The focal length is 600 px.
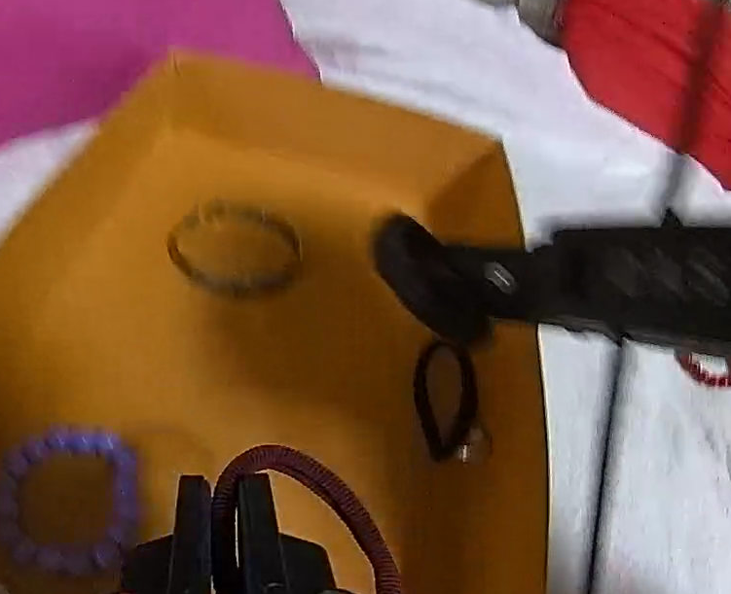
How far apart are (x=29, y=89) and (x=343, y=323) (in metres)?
0.228

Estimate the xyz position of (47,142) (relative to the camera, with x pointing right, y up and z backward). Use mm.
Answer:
(-192, 101, -325)

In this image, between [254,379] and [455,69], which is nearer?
[254,379]

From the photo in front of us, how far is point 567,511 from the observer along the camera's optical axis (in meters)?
0.247

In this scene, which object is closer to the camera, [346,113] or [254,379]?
[254,379]

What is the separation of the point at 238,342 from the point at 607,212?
0.391 metres

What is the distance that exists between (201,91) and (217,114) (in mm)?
18

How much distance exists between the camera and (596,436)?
0.943ft

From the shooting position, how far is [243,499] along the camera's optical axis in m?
0.107

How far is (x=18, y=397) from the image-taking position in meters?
0.196

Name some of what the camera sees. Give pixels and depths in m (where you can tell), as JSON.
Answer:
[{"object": "dark red band", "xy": [335, 512]}, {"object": "orange tray", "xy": [40, 294], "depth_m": 0.222}]

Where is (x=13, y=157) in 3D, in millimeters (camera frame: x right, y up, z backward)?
(-205, 88, -305)

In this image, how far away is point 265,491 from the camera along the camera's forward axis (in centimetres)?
11.0

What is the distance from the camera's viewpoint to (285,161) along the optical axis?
361 mm

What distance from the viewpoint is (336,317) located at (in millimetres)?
279

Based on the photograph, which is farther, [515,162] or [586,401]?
[515,162]

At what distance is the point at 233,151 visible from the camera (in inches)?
14.09

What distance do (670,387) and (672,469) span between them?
0.071 metres
